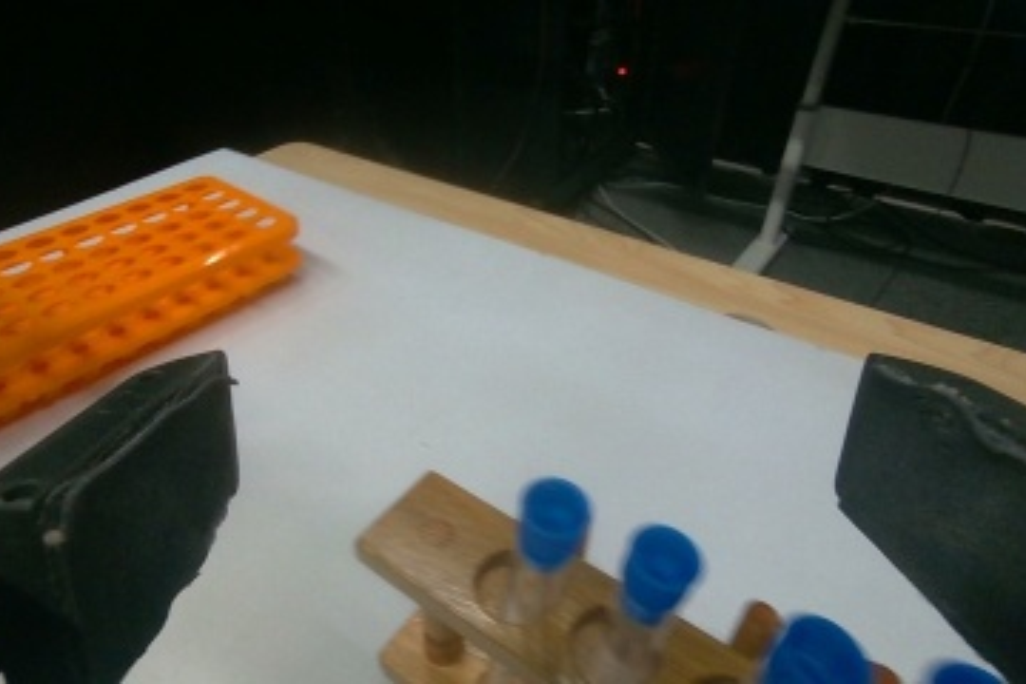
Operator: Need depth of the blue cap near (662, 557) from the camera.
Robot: Estimated at 135 millimeters.
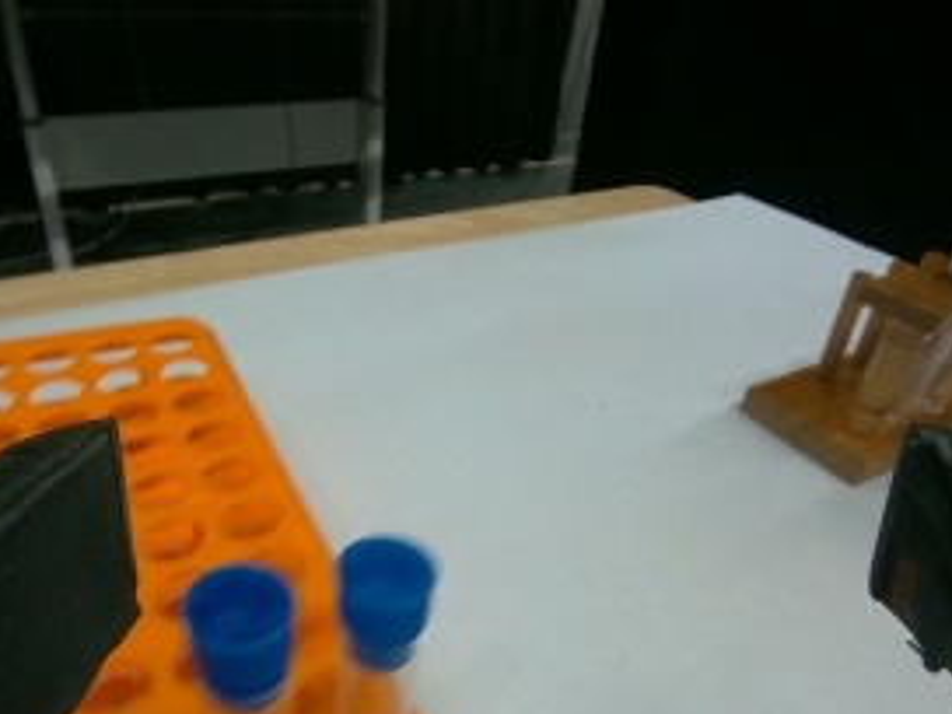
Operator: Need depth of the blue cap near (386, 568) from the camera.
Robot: Estimated at 125 millimeters.
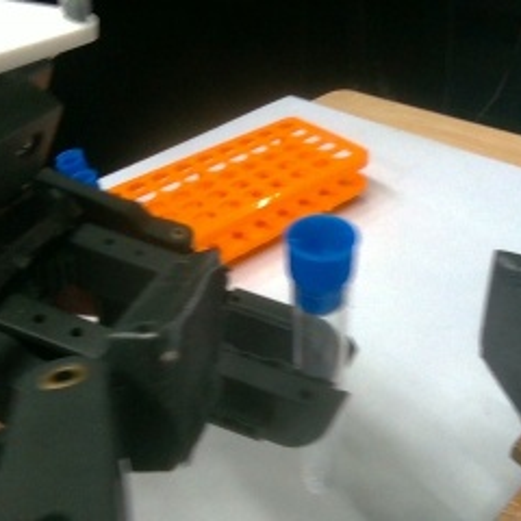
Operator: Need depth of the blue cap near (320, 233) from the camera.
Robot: Estimated at 105 millimeters.
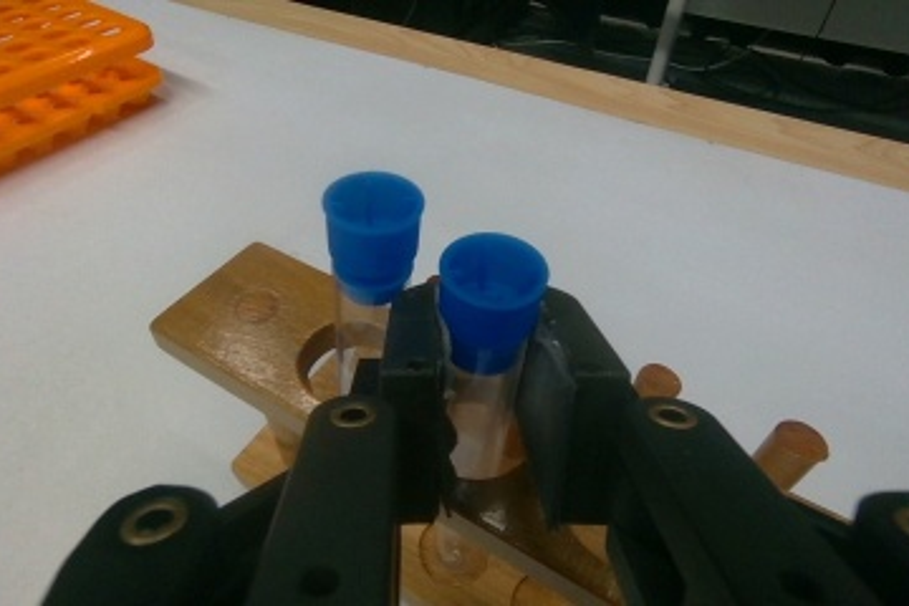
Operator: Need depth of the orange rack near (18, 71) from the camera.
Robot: Estimated at 295 millimeters.
